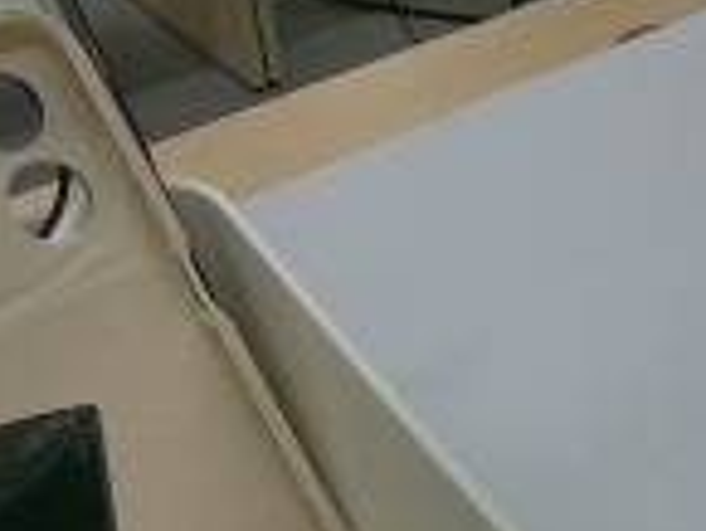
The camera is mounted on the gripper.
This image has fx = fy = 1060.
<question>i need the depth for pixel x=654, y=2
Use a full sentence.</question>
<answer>The distance from the camera to pixel x=654, y=2 is 585 mm.</answer>
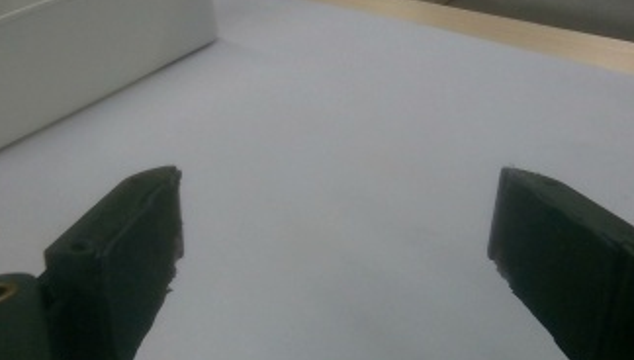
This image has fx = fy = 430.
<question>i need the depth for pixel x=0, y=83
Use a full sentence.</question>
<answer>The distance from the camera to pixel x=0, y=83 is 307 mm.</answer>
